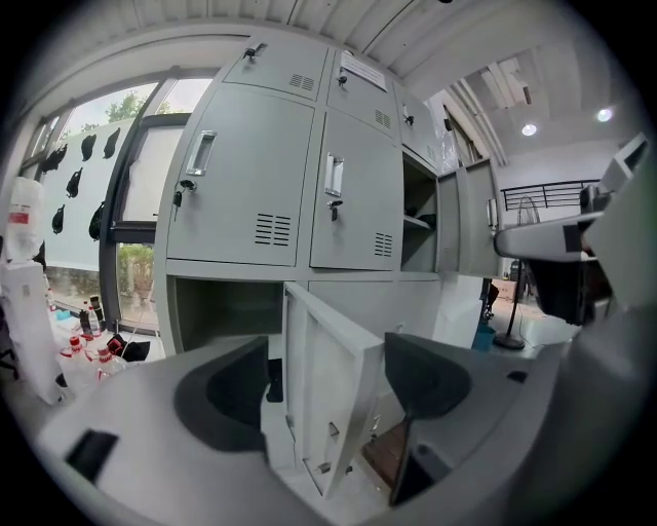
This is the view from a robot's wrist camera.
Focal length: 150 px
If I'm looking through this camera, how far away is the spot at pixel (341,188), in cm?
34.7cm.

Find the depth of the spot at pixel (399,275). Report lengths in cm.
45.4cm.

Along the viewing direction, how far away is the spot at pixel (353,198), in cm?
36.5cm.

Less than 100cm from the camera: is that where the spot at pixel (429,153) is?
Yes.

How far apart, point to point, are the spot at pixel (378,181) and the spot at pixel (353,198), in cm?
11.1cm.

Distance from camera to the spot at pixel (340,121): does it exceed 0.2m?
Yes.

